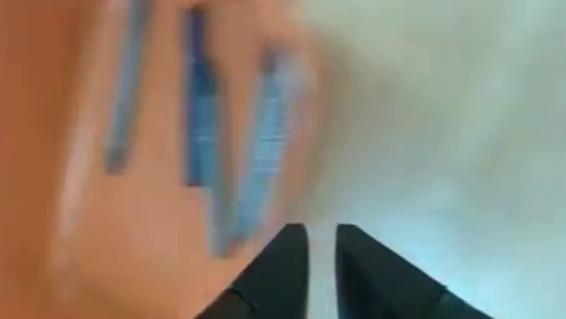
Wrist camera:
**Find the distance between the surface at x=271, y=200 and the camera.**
22.3cm

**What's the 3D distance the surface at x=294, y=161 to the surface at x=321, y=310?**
6.7cm

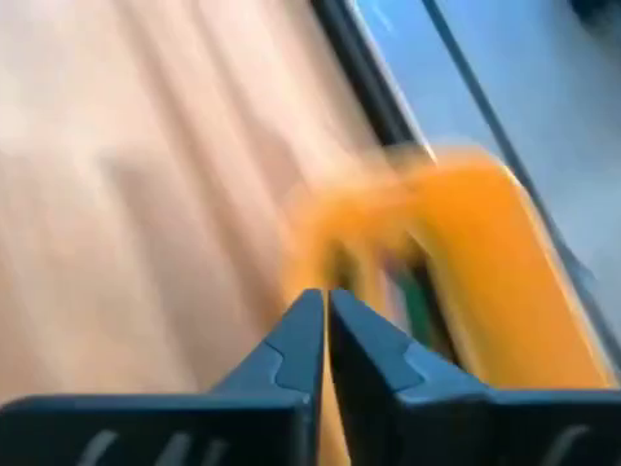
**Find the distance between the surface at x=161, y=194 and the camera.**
23.4cm

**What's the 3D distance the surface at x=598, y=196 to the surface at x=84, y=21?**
207.4cm

